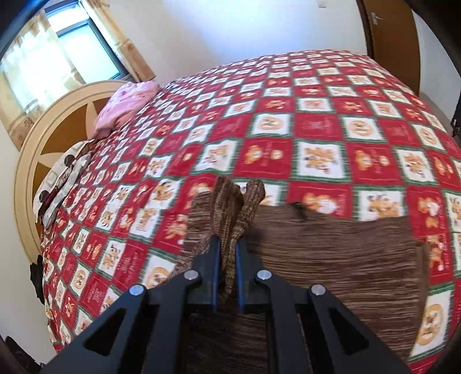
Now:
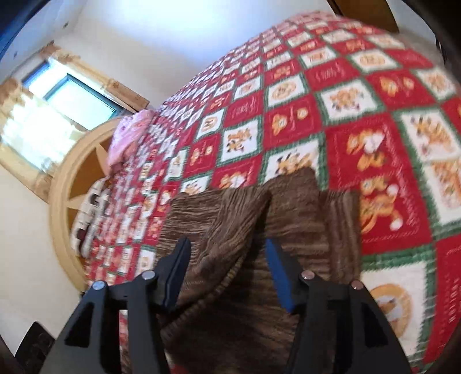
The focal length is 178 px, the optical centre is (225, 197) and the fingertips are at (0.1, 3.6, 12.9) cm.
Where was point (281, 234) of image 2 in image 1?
[397, 269]
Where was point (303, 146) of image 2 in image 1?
[390, 193]
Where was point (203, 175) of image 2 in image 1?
[272, 183]
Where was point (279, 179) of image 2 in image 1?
[390, 221]
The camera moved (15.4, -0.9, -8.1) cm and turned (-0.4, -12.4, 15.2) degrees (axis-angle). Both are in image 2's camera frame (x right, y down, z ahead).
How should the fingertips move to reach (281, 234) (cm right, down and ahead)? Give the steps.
Same point in image 1: (397, 269)
Lens distortion: too large to triangulate
Depth ≈ 14.0 cm
Right of the camera ≈ 4.7 cm
Down from the camera ≈ 3.1 cm
Offset = (right, down, depth) - fingertips = (4.7, 3.1, 14.0) - (0.1, 3.6, 12.9) = (4.6, -0.5, 1.1) cm
Would closing now pinch that exact spot? maybe
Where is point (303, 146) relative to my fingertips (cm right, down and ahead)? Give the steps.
Same point in image 1: (390, 193)
Lens distortion: too large to triangulate
Depth ≈ 19.3 cm
Right of the camera ≈ 9.4 cm
Down from the camera ≈ -6.1 cm
Offset = (right, down, depth) - fingertips = (9.4, -6.1, 19.3) - (0.1, 3.6, 12.9) = (9.3, -9.7, 6.4) cm
Would closing now pinch that exact spot? no
